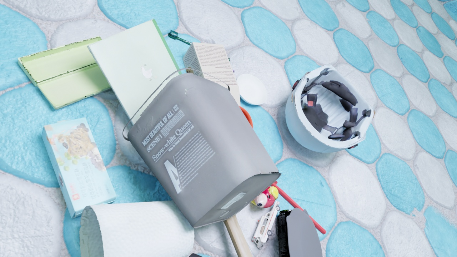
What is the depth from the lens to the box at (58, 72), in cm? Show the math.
Opposite edges: (18, 62), (101, 39)
Real size across the line of sight ≈ 18.5 cm
Apparent size = sqrt((101 - 18)^2 + (62 - 39)^2) = 86 px
Focal length ≈ 330 px
Depth = focal length * real size / apparent size = 330 * 18.5 / 86 = 71.0 cm
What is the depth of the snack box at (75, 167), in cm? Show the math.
Opposite edges: (60, 121), (93, 205)
Real size across the line of sight ≈ 16.6 cm
Apparent size = sqrt((93 - 60)^2 + (205 - 121)^2) = 90 px
Depth = focal length * real size / apparent size = 330 * 16.6 / 90 = 60.9 cm
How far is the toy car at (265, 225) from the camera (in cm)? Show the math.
Opposite edges: (277, 201), (257, 247)
Real size across the line of sight ≈ 11.7 cm
Apparent size = sqrt((277 - 257)^2 + (247 - 201)^2) = 50 px
Depth = focal length * real size / apparent size = 330 * 11.7 / 50 = 77.2 cm
